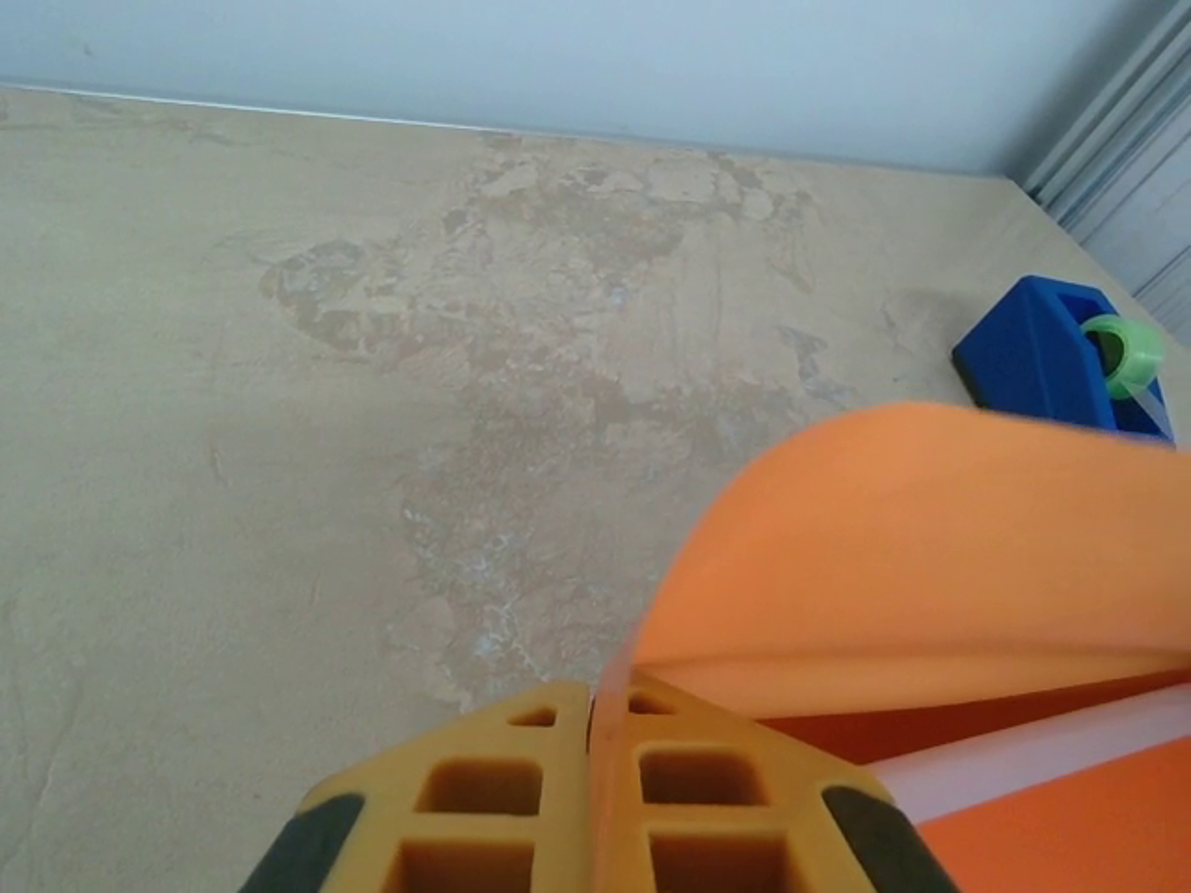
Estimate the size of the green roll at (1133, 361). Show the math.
True size ≈ 4.3 cm
Edges: (1113, 314), (1145, 389)
Size in pixels = sqrt((1145 - 1113)^2 + (389 - 314)^2) = 82 px
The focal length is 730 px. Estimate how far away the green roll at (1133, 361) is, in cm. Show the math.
Distance = focal length * true size / size in pixels = 730 * 4.3 / 82 = 38.3 cm
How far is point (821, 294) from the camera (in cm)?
45.8
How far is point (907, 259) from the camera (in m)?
0.52
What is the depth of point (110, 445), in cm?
26.0
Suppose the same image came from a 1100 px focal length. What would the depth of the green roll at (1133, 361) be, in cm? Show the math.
Distance = focal length * true size / size in pixels = 1100 * 4.3 / 82 = 57.7 cm
